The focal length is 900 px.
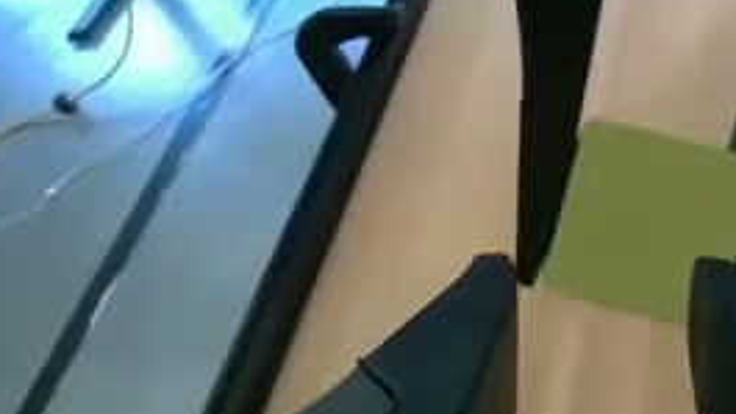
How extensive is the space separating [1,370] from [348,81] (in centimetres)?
158.5

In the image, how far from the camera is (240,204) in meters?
1.973

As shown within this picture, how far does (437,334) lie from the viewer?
0.271 ft

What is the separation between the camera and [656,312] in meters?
0.150

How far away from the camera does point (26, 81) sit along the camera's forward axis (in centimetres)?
279.4

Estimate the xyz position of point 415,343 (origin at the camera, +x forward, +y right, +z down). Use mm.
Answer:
(82, 5, 12)

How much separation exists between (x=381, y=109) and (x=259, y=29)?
1897 mm

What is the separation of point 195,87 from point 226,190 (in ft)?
1.448

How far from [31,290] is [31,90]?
0.840 meters

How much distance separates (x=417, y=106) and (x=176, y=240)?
4.902 ft

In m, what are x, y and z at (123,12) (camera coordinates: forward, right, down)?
(2.813, -0.716, -0.586)

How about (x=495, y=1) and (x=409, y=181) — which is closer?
(x=409, y=181)

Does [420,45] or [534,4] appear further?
[420,45]

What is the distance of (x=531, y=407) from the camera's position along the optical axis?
0.396 m

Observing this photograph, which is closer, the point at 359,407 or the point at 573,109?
the point at 359,407

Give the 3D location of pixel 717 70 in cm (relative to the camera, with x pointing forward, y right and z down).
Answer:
(46.3, 19.0, -7.4)

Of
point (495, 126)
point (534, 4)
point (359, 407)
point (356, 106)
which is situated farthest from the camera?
point (356, 106)

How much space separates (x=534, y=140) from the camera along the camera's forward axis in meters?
0.161

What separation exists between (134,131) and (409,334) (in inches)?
92.05

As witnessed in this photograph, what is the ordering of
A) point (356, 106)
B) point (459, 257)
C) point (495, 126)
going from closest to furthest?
point (459, 257) < point (495, 126) < point (356, 106)

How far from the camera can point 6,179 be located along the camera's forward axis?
2466 millimetres

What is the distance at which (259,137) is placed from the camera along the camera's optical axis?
2.090m

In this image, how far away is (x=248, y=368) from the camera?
18.52 inches
